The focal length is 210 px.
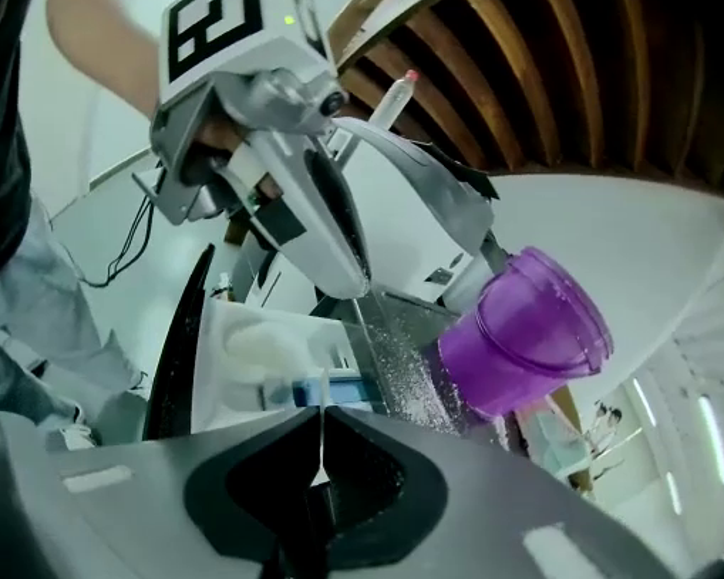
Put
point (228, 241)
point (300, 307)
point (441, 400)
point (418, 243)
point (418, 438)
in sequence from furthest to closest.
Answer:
point (228, 241) → point (300, 307) → point (418, 243) → point (441, 400) → point (418, 438)

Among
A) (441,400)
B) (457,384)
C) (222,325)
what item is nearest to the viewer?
(222,325)

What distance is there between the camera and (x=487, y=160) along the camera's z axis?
4.749 ft

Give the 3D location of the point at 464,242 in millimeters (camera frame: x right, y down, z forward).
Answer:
(261, -119, 531)

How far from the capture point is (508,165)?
128.7cm

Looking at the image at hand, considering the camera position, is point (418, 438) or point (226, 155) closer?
point (418, 438)

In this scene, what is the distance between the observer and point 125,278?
0.780m

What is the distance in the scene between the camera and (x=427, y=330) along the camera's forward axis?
0.941ft

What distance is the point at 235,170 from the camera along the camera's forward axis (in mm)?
89

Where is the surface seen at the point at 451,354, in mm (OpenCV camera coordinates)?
(109, 77, 247)

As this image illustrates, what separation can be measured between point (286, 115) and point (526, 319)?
9.76 inches

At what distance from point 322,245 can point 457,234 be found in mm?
463

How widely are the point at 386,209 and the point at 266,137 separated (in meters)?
0.396

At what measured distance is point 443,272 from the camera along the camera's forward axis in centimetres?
57.6

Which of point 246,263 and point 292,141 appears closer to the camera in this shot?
point 292,141

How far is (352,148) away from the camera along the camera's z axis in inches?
18.56

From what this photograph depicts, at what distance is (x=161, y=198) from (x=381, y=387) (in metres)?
0.212

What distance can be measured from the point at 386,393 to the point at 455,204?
0.425 m

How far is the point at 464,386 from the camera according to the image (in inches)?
8.83

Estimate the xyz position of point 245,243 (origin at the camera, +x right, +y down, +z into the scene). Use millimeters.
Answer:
(-489, -201, 820)

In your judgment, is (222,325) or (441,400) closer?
(222,325)

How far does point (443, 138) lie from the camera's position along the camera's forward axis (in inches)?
51.78

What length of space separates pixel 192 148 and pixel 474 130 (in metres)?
1.707
